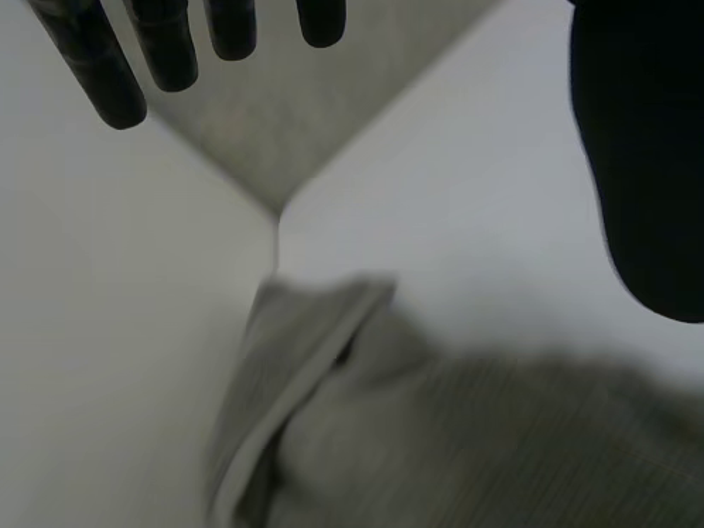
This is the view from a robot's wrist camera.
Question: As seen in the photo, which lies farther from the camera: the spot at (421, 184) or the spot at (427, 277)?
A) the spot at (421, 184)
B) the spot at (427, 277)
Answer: A

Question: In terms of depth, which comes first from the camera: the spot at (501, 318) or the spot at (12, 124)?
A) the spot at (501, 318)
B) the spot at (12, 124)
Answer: A

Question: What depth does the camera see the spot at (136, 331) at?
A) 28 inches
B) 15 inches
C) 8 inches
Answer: B

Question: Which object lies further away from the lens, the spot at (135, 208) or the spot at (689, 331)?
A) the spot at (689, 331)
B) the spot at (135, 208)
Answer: B

